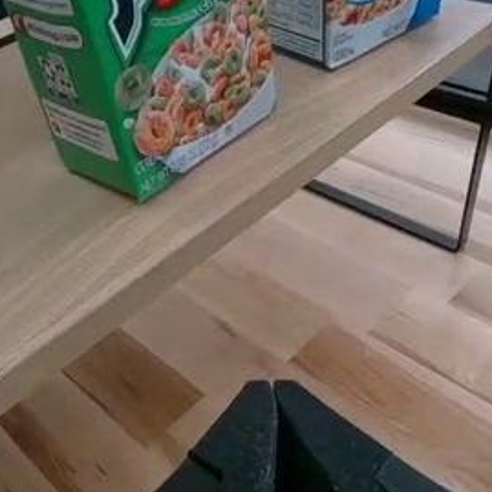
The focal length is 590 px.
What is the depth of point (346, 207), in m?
0.42
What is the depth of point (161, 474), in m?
0.29
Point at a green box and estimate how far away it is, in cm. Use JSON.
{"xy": [143, 44], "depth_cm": 17.7}
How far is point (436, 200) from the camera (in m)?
0.41
